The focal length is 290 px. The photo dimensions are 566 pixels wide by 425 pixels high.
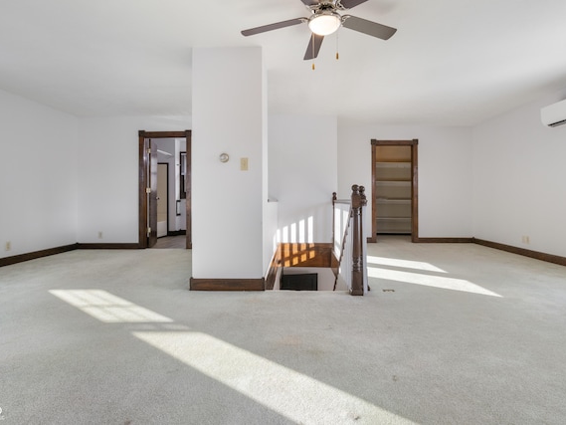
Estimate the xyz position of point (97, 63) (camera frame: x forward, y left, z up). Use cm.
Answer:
(334, 210, 170)

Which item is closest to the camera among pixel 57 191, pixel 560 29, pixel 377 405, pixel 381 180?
pixel 377 405

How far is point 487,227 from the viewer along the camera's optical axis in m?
5.53

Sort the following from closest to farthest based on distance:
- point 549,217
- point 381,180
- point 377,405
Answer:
point 377,405 < point 549,217 < point 381,180

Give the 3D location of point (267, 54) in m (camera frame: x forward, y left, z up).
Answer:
(3.07, 0.16, 1.69)

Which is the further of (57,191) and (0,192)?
(57,191)

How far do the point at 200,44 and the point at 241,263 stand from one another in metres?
2.23

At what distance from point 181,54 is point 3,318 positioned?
2.84m

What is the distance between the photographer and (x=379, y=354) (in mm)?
1627

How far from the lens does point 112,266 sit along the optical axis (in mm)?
4076

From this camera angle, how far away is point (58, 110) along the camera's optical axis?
5.12m

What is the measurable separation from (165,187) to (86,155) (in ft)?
9.90

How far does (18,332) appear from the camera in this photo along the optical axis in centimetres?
199

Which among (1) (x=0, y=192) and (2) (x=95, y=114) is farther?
(2) (x=95, y=114)

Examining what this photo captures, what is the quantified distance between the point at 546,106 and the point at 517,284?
2710mm

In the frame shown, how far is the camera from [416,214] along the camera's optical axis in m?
6.03

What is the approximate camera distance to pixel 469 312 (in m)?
2.26

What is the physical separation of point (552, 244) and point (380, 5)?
420 cm

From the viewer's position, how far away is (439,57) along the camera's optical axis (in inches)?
121

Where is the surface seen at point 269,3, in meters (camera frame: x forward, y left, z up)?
(2.28, 0.11, 1.66)

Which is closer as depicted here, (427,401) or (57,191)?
(427,401)

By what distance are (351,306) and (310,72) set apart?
9.08ft

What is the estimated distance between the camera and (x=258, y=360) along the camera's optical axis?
1586mm
